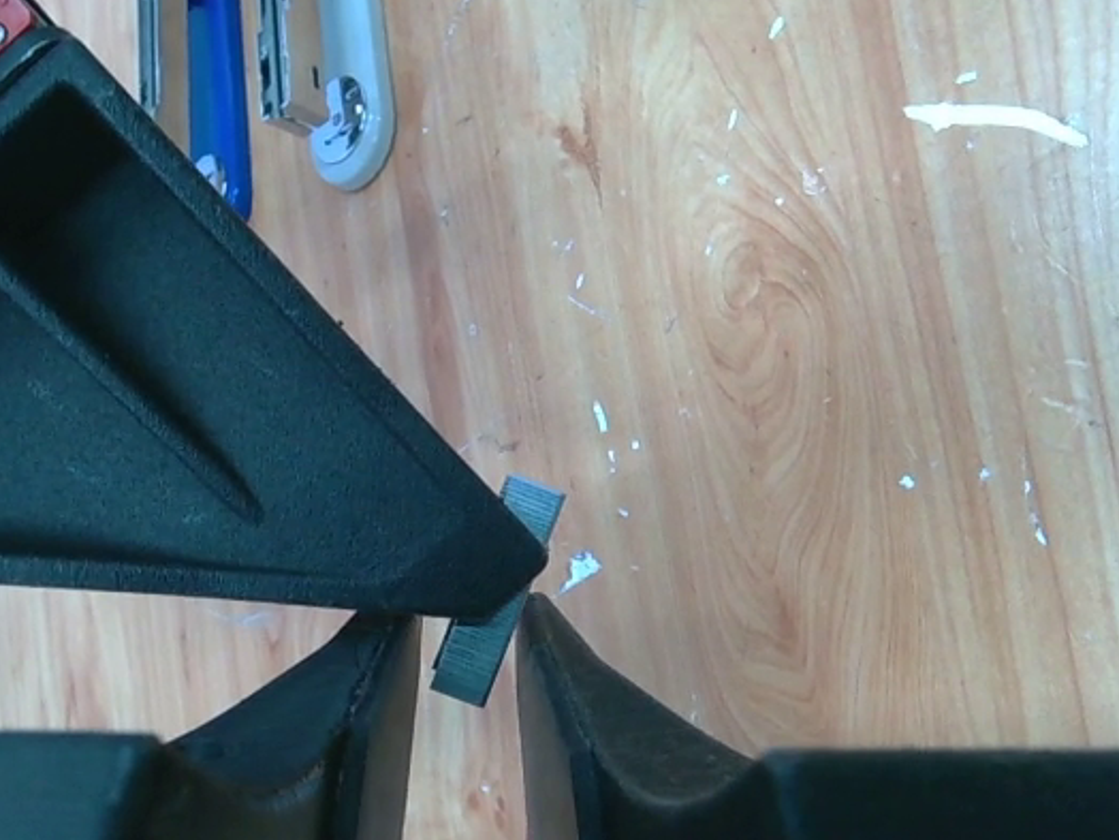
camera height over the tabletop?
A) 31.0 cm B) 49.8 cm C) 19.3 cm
C)

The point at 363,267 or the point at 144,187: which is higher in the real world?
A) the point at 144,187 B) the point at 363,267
A)

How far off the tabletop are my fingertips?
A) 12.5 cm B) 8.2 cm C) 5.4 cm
B)

